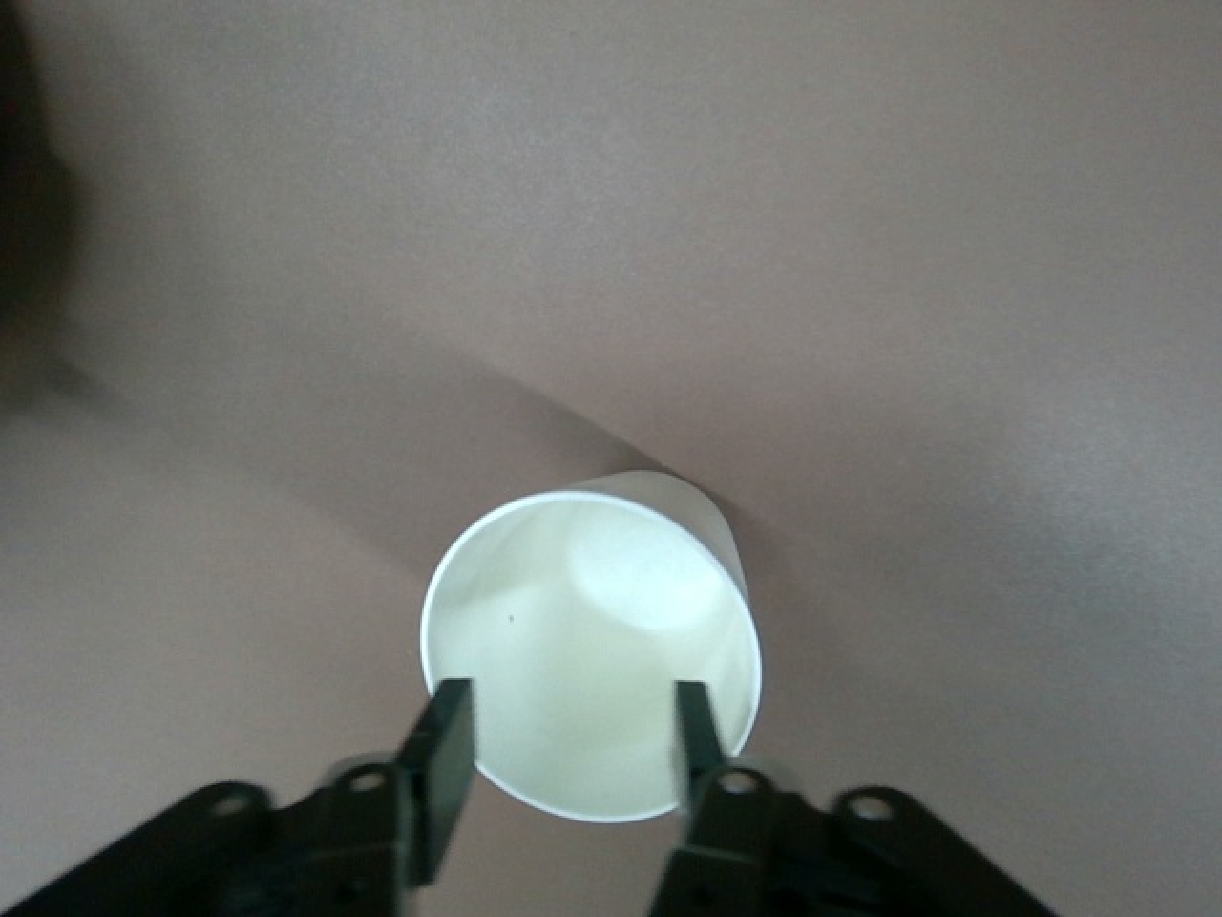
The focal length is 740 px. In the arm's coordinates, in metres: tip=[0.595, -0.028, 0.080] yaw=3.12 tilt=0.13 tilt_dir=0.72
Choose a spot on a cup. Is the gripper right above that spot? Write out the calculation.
Cup: pixel (592, 614)
Going straight down, the gripper lands at: (603, 632)
Gap right in the image ~ -0.004 m
Gap up in the image ~ 0.003 m
Image right, in the arm's axes = (cos(yaw), sin(yaw)) = (cos(3.12), sin(3.12)) = (-1.000, 0.022)
Image up, in the arm's axes = (-sin(yaw), cos(yaw)) = (-0.022, -1.000)
Move = gap right * image right + gap up * image up = -0.004 * (-1.000, 0.022) + 0.003 * (-0.022, -1.000) = (0.004, -0.003) m
Goal = tip + move = (0.595, -0.028) + (0.004, -0.003) = (0.599, -0.031) m
Length of the move = sqrt(0.004**2 + (-0.003)**2) = 0.005 m
Lined up (within 0.02 m)? 0.005 < 0.02, so yes
